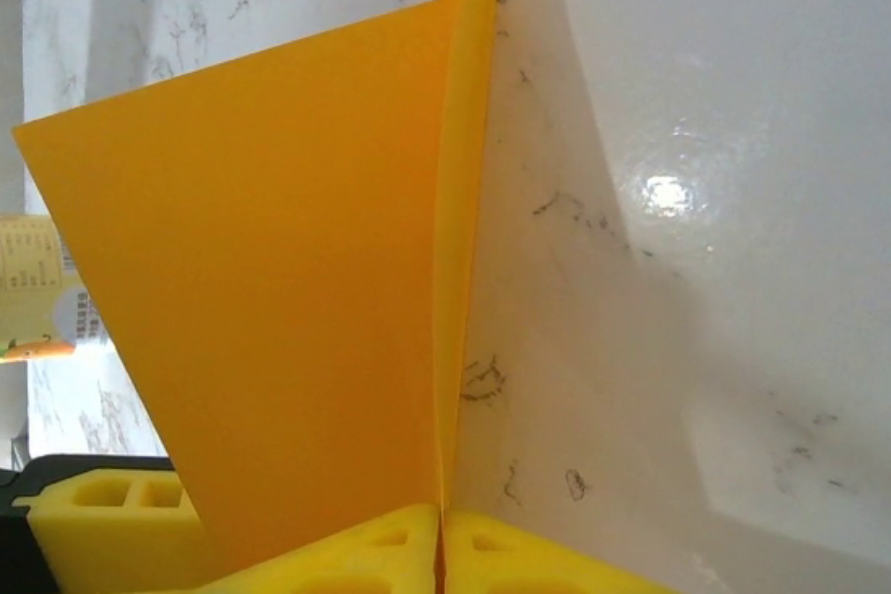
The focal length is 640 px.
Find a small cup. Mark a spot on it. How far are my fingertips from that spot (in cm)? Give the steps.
Where the fingertips would meet: at (441, 539), depth ≈ 9.3 cm
Small cup: at (0, 312), depth ≈ 28.4 cm
Ahead = object depth − fingertip depth = 28.4 − 9.3 = 19.1 cm
Right of the fingertips ≈ -19.7 cm
Down from the fingertips ≈ -2.7 cm
Distance = √(ahead² + right² + down²) = √(19.1² + (-19.7)² + (-2.7)²) = 27.6 cm
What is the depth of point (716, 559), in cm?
9.1
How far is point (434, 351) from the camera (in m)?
0.112
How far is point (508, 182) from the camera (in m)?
0.116
